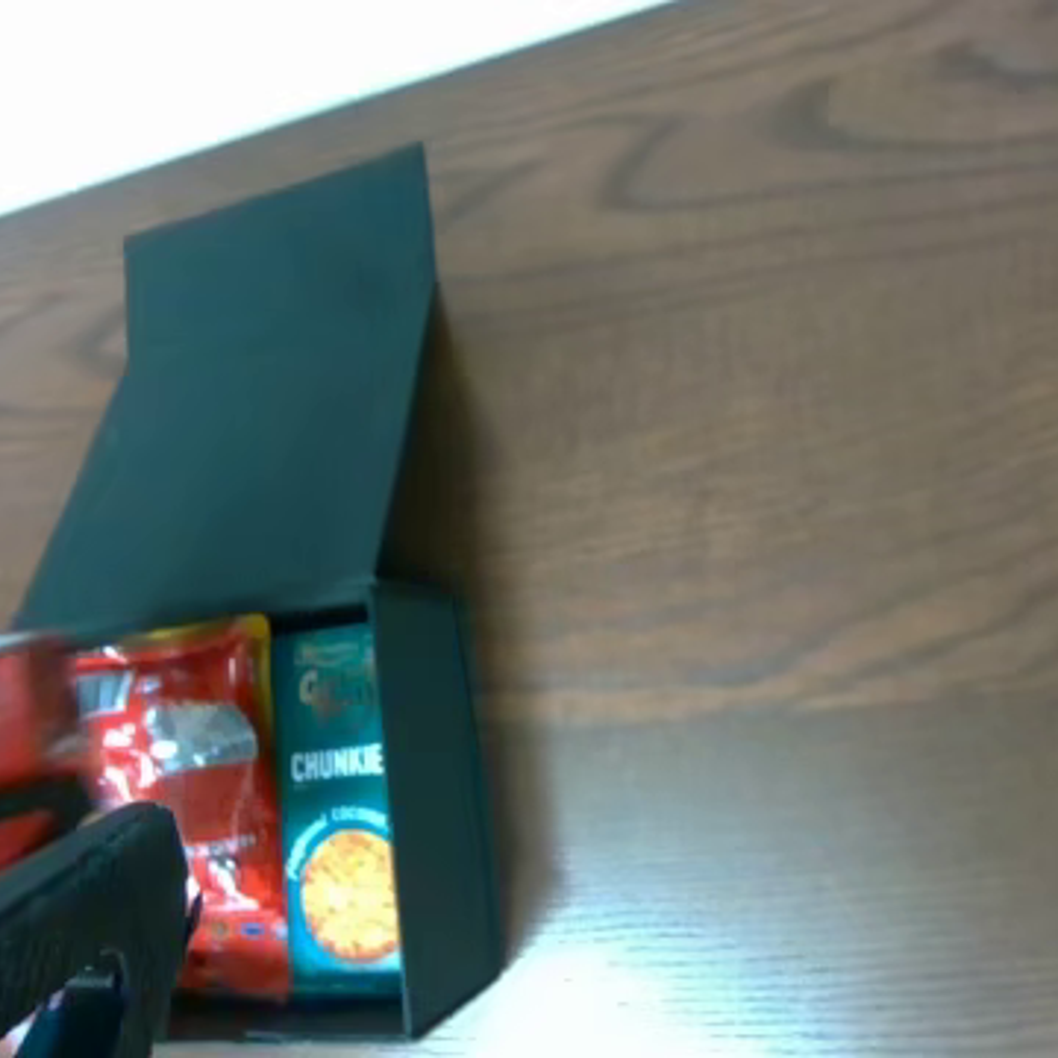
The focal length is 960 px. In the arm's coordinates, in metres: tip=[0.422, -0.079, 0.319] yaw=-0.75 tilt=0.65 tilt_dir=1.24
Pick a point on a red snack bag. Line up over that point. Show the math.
Red snack bag: pixel (174, 686)
Where the gripper would land: (861, 721)
Error right in the image ~ -0.298 m
Error up in the image ~ 0.012 m
Image right, in the arm's axes = (cos(yaw), sin(yaw)) = (cos(-0.75), sin(-0.75)) = (0.732, -0.682)
Image up, in the arm's axes = (-sin(yaw), cos(yaw)) = (0.682, 0.732)
Move = error right * image right + error up * image up = -0.298 * (0.732, -0.682) + 0.012 * (0.682, 0.732) = (-0.210, 0.212) m
Goal = tip + move = (0.422, -0.079) + (-0.210, 0.212) = (0.212, 0.133) m
Length of the move = sqrt((-0.210)**2 + 0.212**2) = 0.298 m
Lined up before the move (within 0.02 m)? 0.298 >= 0.02, so no
